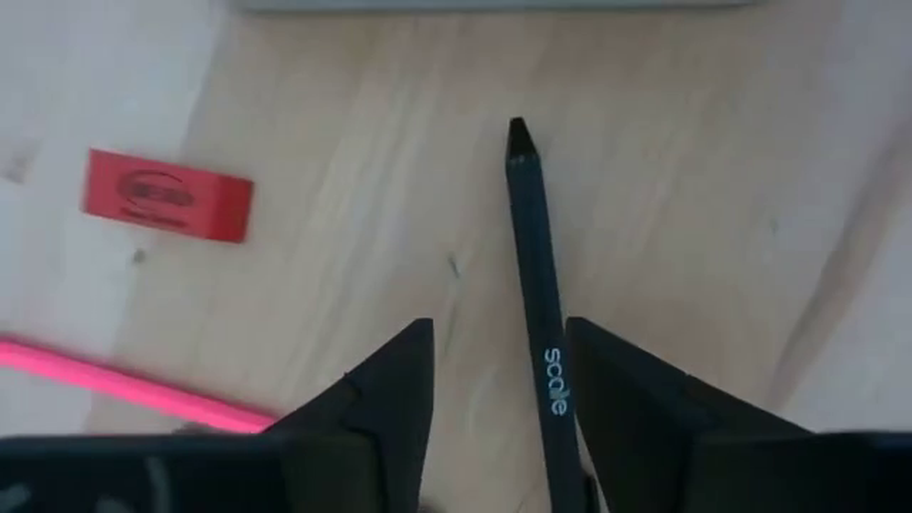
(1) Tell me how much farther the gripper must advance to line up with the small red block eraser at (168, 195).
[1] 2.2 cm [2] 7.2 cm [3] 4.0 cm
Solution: [3] 4.0 cm
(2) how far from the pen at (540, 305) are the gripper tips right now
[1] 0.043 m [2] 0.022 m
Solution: [2] 0.022 m
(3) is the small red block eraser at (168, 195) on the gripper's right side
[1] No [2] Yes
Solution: [1] No
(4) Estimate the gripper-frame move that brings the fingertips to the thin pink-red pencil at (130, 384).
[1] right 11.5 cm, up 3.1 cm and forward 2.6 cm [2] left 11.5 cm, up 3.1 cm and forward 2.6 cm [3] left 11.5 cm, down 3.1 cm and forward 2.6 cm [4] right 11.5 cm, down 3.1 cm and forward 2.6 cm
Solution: [3] left 11.5 cm, down 3.1 cm and forward 2.6 cm
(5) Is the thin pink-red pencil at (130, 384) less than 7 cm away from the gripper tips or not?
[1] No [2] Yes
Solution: [1] No
